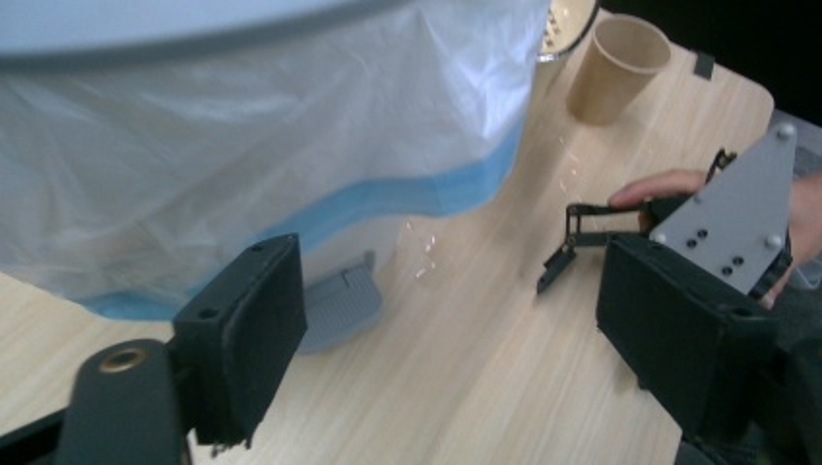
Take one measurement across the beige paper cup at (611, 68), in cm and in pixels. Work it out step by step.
Actual span: about 6.1 cm
Endpoints: (587, 46), (637, 92)
Span in pixels = sqrt((637 - 587)^2 + (92 - 46)^2) = 68 px
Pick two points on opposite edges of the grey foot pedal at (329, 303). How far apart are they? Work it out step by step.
Actual span: about 4.1 cm
Endpoints: (320, 284), (347, 338)
Span in pixels = sqrt((347 - 320)^2 + (338 - 284)^2) = 60 px
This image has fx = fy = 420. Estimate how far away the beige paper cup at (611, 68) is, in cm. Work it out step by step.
Depth = focal length * actual span / span in pixels = 420 * 6.1 / 68 = 37.7 cm
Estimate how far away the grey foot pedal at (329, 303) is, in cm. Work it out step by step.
Depth = focal length * actual span / span in pixels = 420 * 4.1 / 60 = 28.7 cm
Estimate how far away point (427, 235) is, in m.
0.344
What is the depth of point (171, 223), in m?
0.119
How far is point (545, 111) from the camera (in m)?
0.427
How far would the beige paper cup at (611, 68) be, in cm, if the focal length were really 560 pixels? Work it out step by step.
Depth = focal length * actual span / span in pixels = 560 * 6.1 / 68 = 50.2 cm
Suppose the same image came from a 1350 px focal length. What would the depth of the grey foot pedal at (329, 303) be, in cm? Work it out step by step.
Depth = focal length * actual span / span in pixels = 1350 * 4.1 / 60 = 92.2 cm
